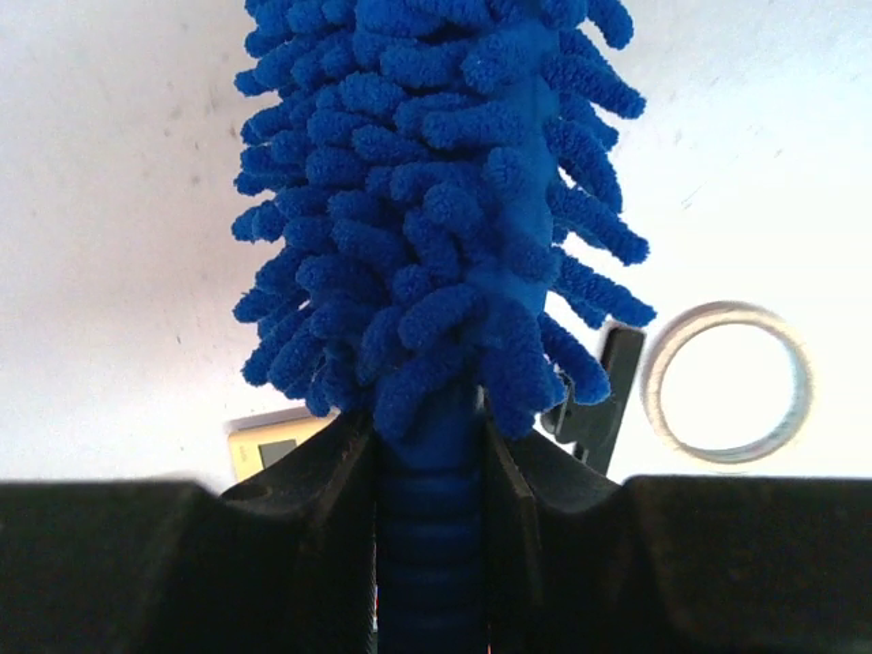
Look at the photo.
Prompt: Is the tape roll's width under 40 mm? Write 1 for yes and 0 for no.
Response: 0

